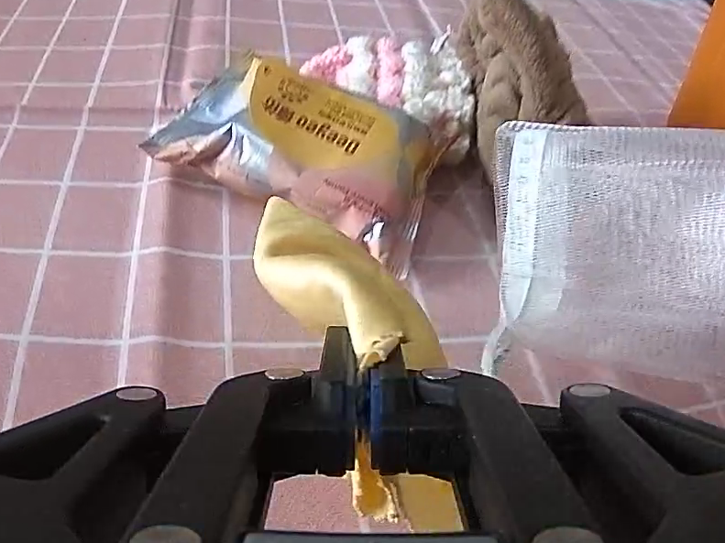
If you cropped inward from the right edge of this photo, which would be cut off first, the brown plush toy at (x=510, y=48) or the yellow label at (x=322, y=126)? the brown plush toy
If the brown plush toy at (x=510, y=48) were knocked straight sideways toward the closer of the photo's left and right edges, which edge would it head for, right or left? right
